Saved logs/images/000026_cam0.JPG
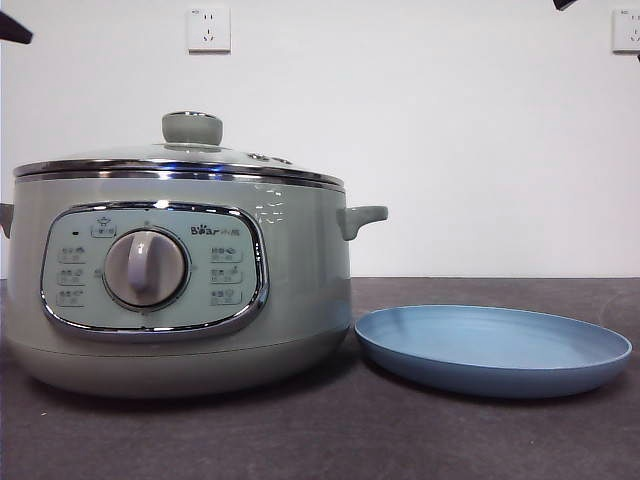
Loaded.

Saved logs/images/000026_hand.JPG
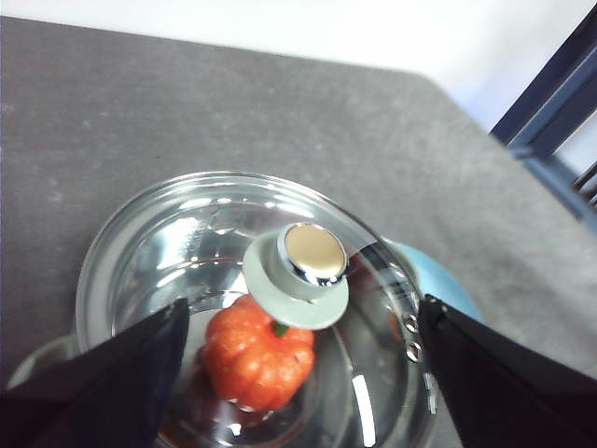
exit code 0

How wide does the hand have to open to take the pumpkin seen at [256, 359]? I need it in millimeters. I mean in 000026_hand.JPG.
76
